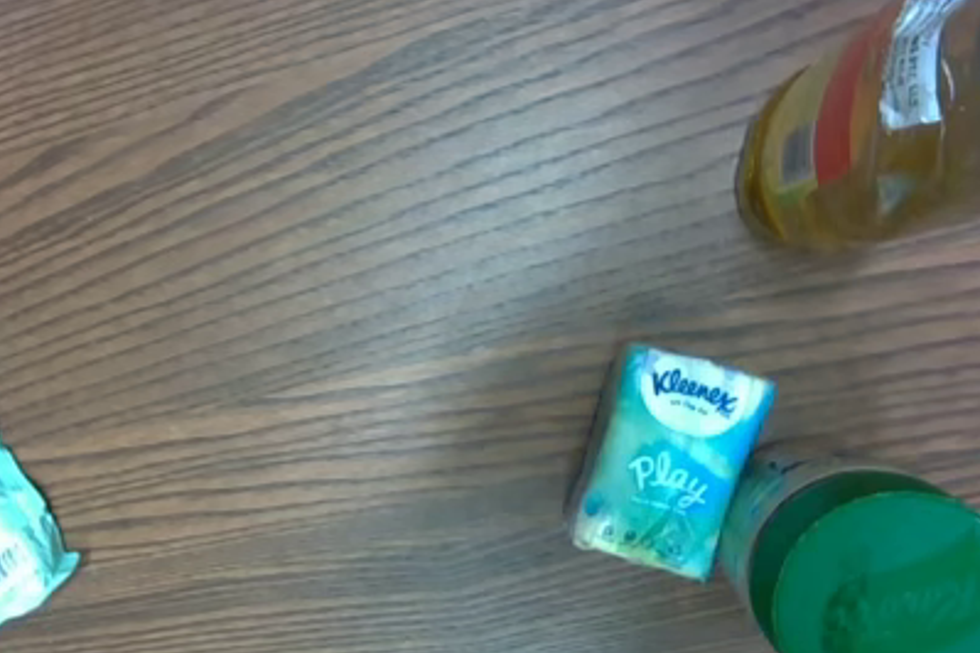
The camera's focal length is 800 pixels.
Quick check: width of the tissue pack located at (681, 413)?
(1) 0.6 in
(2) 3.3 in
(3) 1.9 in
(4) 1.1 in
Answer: 3
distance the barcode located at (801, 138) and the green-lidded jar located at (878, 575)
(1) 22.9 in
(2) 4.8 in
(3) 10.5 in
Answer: 2
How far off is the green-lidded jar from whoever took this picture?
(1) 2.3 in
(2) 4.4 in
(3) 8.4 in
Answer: 3
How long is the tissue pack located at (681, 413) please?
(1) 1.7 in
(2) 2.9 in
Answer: 2
